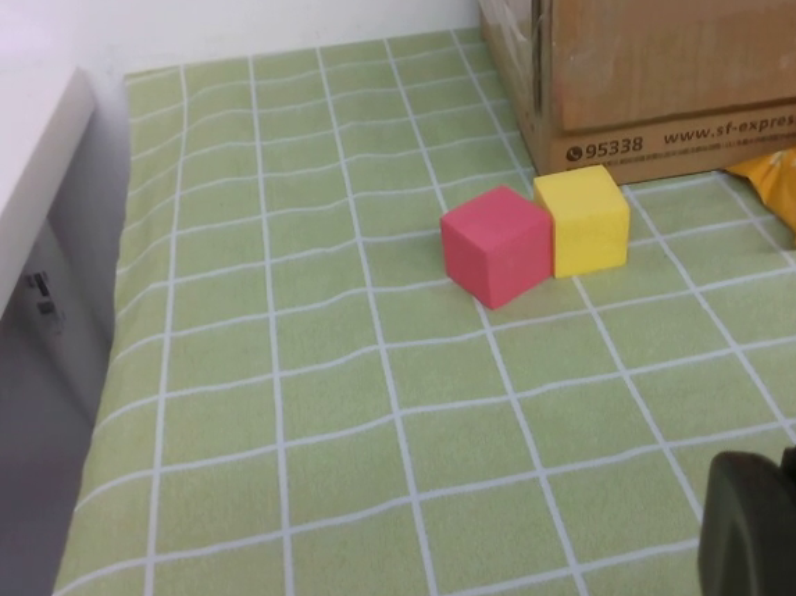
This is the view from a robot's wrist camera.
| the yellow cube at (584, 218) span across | 1.4 in. |
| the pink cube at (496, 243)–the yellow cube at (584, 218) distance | 1.8 in. |
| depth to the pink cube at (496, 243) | 14.8 in. |
